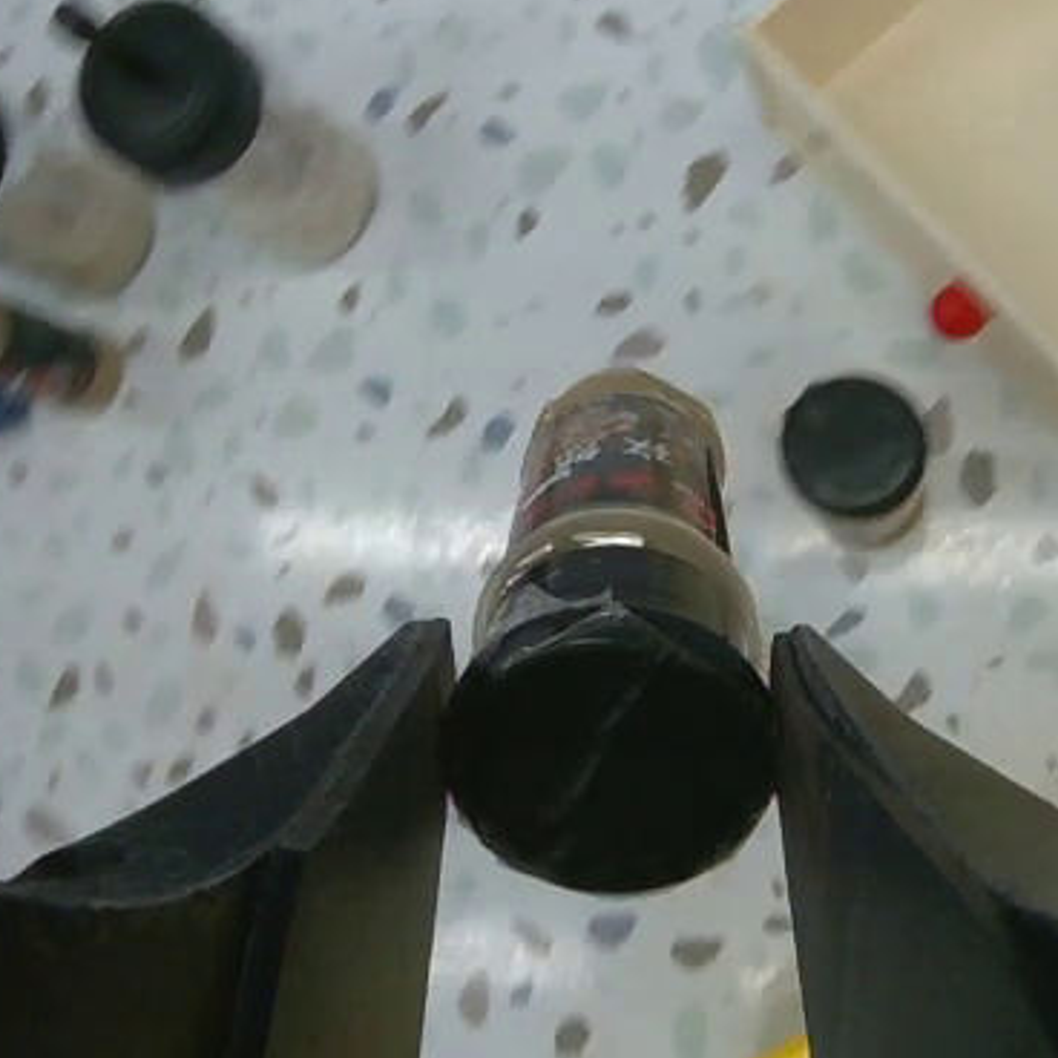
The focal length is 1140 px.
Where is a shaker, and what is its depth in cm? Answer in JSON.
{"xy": [176, 96], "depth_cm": 37.9}
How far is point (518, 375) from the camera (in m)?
0.452
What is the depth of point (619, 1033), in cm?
40.8
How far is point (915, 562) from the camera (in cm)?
40.3
